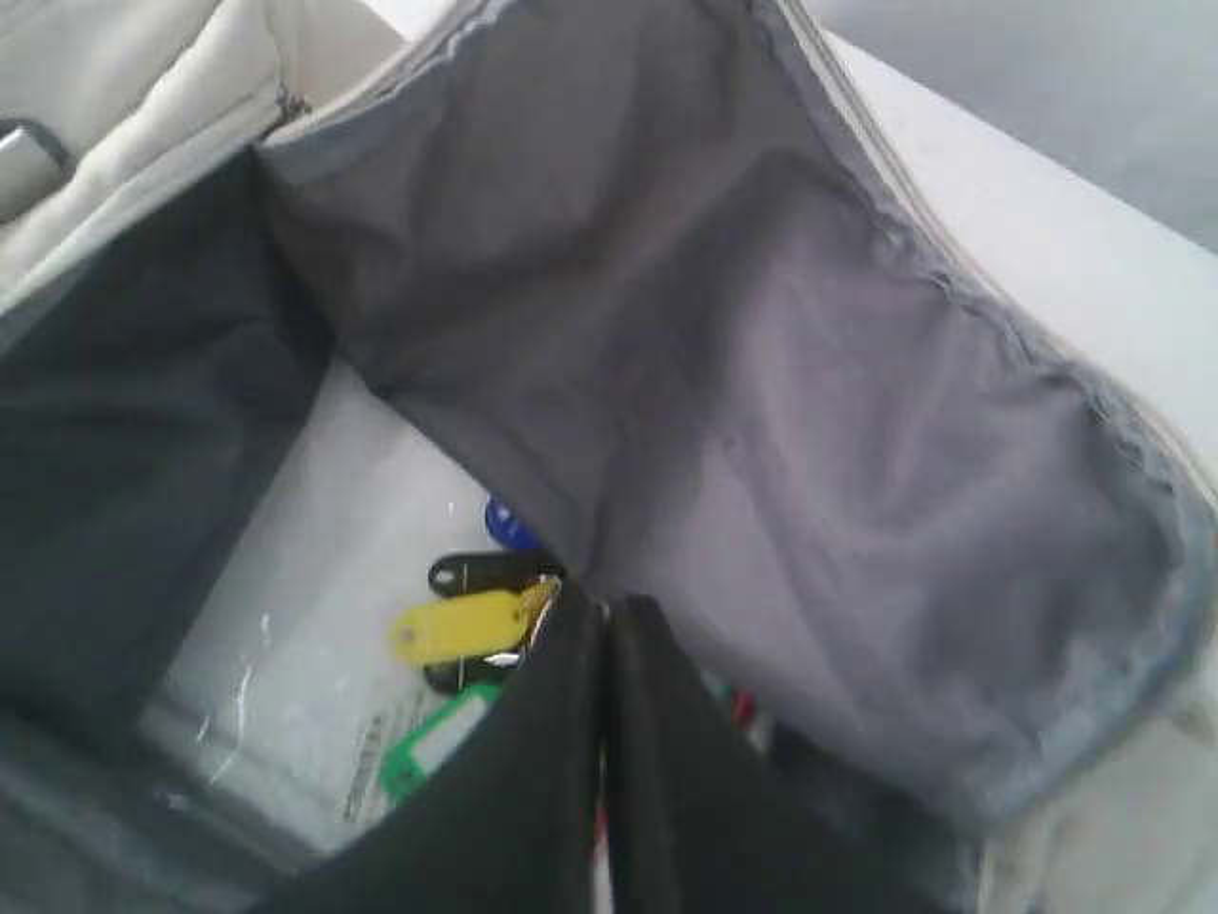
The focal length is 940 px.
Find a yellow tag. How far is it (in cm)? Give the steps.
Position in the image: (480, 623)
Opposite edges: (470, 594), (480, 656)
Size in pixels = √((480 - 470)² + (656 - 594)²) = 63 px
Actual size ≈ 2.1 cm
Depth = focal length × actual size / size in pixels = 940 × 2.1 / 63 = 31.3 cm
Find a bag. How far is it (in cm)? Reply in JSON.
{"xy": [657, 286], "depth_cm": 34.7}
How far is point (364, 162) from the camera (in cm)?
28.8
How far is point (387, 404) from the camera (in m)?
0.361
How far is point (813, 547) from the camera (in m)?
0.273
